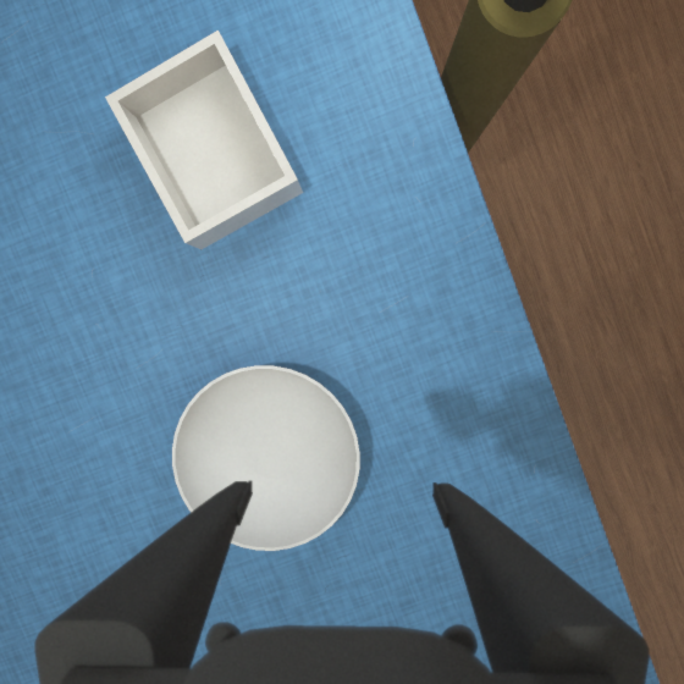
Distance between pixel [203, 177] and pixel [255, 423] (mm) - 252 mm
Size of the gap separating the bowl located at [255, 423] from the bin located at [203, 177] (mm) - 126 mm
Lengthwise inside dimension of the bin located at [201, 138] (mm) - 132 mm
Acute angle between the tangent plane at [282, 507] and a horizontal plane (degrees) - 36 degrees
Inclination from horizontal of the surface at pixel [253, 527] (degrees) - 55 degrees
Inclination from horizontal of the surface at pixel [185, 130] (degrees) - 0 degrees
